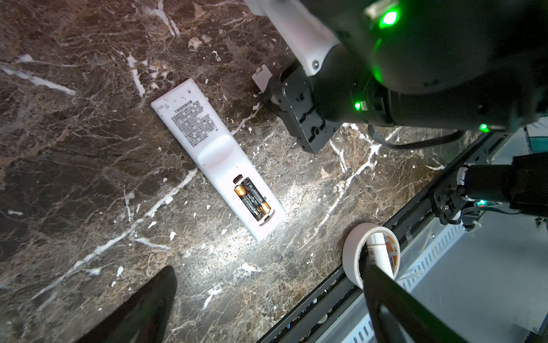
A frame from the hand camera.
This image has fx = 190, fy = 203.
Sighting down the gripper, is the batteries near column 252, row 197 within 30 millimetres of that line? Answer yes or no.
No

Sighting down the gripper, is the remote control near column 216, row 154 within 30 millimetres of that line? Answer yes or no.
No

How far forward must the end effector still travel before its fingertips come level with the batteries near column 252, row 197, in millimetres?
123 millimetres

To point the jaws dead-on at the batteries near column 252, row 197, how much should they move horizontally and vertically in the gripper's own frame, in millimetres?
Left 16 millimetres, down 44 millimetres

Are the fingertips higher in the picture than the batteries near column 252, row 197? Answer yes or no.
No

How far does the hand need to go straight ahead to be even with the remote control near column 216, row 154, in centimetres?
13.1 centimetres

